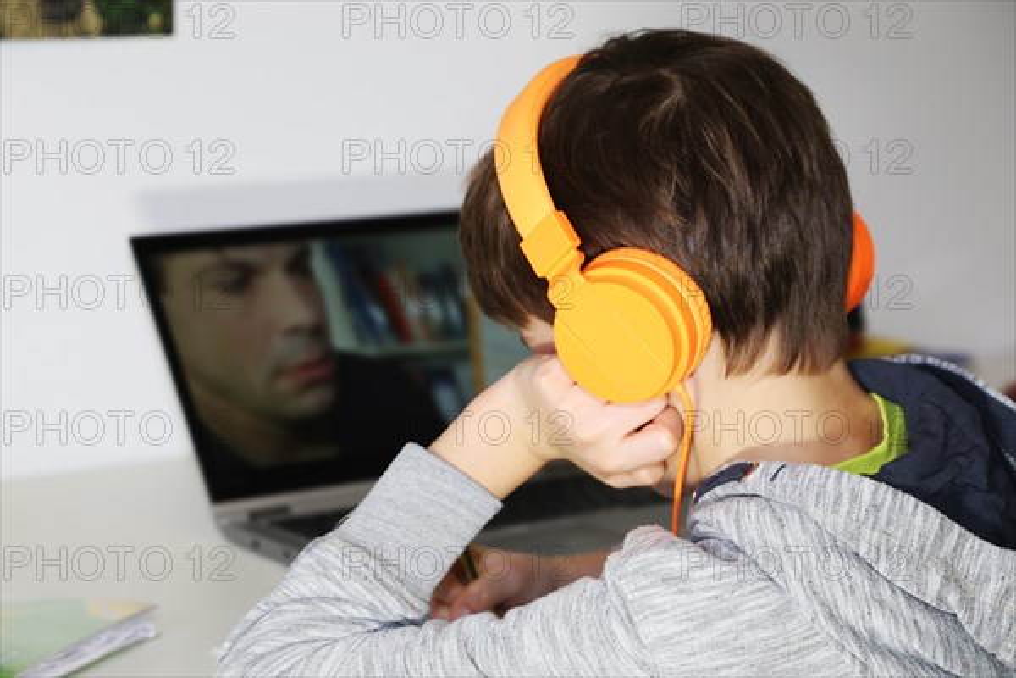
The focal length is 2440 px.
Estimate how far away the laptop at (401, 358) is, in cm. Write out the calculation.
Edge pixels: (131, 239), (668, 513)
True size ≈ 41.5 cm
Size in the image = √((668 - 131)² + (513 - 239)²) = 603 px
Distance from the camera = focal length × true size / size in the image = 2440 × 41.5 / 603 = 167.9 cm
